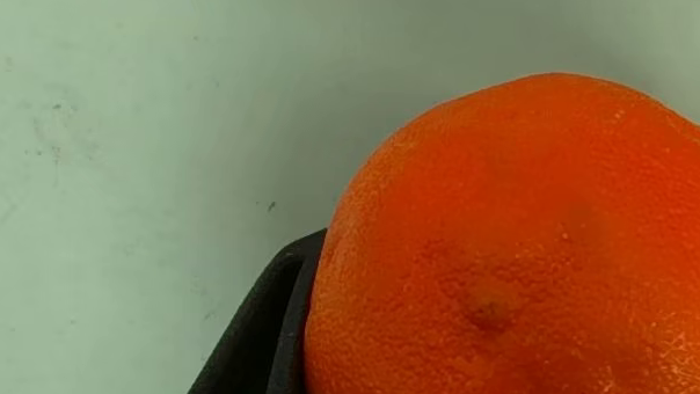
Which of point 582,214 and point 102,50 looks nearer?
point 582,214

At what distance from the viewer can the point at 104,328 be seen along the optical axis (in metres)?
0.180

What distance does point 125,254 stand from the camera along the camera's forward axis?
179 mm

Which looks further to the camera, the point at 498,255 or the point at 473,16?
the point at 473,16

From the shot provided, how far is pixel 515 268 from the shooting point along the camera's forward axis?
0.081m

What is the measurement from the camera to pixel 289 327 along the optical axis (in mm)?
103

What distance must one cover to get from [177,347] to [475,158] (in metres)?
0.107

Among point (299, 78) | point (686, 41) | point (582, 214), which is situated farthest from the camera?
point (299, 78)

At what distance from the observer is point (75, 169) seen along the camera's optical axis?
0.597ft

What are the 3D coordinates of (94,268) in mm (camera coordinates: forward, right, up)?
(181, -56, -17)

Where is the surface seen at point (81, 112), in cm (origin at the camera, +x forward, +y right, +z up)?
(18.2, -5.8, 1.8)

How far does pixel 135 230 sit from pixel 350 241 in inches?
3.77

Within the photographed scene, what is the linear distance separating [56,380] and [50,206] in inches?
1.56

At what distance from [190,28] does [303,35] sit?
25 mm

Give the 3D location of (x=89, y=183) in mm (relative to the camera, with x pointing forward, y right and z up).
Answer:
(181, -56, 2)

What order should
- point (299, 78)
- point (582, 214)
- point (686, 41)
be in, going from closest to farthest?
point (582, 214)
point (686, 41)
point (299, 78)

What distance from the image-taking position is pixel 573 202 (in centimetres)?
8.3

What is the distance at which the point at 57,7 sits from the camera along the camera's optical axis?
18.4 cm

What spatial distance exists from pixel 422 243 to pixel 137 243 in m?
0.106

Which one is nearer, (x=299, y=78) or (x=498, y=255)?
(x=498, y=255)

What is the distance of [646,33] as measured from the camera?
151 millimetres

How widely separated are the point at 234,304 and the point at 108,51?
0.061 metres

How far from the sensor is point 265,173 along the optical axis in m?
0.171
